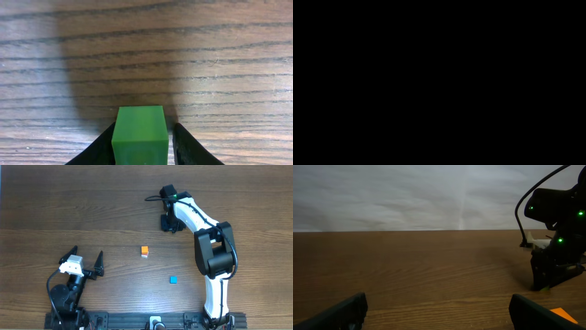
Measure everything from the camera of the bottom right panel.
1. At what distance from the camera does the surface at (496,196) appear?
(A) 125 centimetres
(B) 33 centimetres
(C) 64 centimetres
(D) 246 centimetres
C
2. Depth to the pale wall located at (384,192), please.
(A) 198 centimetres
(B) 55 centimetres
(C) 104 centimetres
B
3. Which one is closer up, the surface at (340,265) or the surface at (334,174)?
(A) the surface at (334,174)
(B) the surface at (340,265)
B
4. Quick one: depth of the surface at (426,266)?
(A) 42 centimetres
(B) 83 centimetres
A
